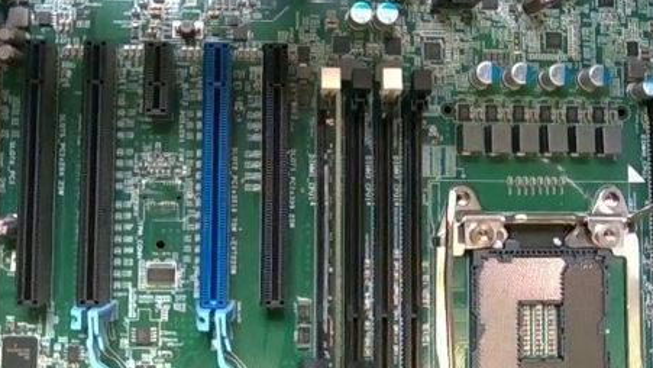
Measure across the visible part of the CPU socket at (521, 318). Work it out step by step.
True size ≈ 7.8 cm
Endpoints: (435, 318), (642, 318)
Size in pixels = 642 − 435 = 207 px
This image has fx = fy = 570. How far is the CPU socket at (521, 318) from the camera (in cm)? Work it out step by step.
Depth = focal length × true size ÷ size in pixels = 570 × 7.8 ÷ 207 = 21.5 cm
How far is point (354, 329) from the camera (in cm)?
20.1
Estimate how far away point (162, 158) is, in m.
0.203
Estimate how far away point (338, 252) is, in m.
0.196
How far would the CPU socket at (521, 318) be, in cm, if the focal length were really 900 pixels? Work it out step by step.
Depth = focal length × true size ÷ size in pixels = 900 × 7.8 ÷ 207 = 33.9 cm
